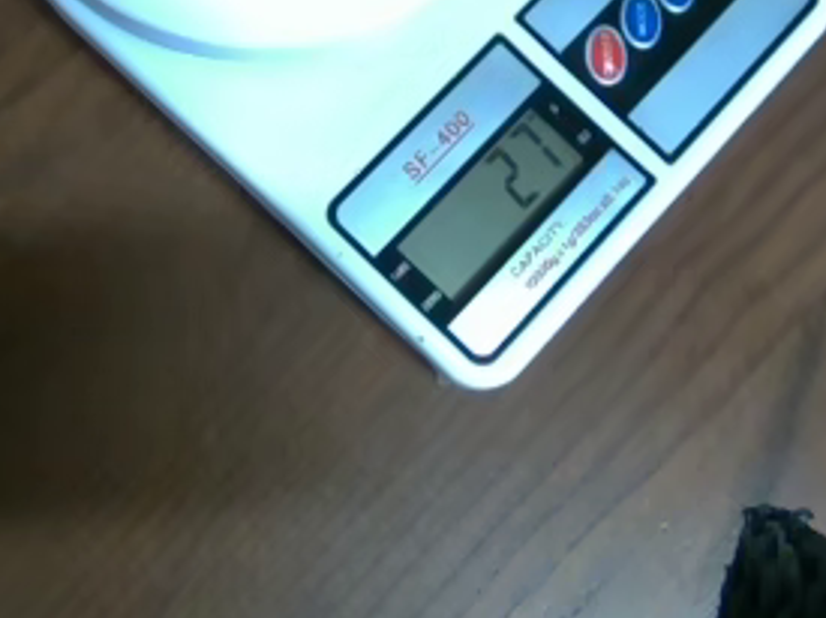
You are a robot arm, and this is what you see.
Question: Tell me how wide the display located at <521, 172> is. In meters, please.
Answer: 0.019 m

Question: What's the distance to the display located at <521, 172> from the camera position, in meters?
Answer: 0.247 m

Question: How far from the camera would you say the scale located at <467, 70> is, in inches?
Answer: 9.9 in

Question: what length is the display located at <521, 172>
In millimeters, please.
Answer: 52 mm

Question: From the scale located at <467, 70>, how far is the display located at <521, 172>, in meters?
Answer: 0.030 m

